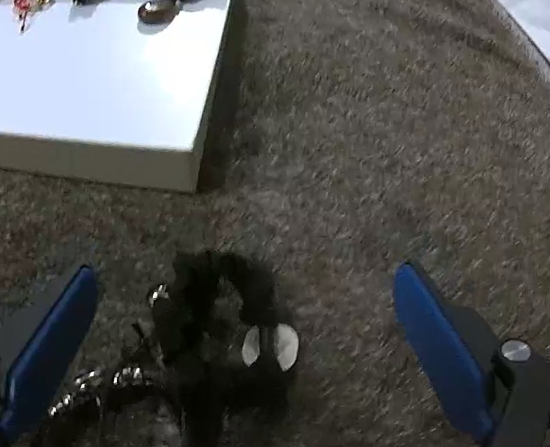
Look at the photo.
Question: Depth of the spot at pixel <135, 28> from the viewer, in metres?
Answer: 0.306

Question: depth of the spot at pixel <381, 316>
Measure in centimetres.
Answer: 20.0

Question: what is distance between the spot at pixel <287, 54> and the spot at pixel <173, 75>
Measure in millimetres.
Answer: 90

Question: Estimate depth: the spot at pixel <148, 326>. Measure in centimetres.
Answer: 18.6

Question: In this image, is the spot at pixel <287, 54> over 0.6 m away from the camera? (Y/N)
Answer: N

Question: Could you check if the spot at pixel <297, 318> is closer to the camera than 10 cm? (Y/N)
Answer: N

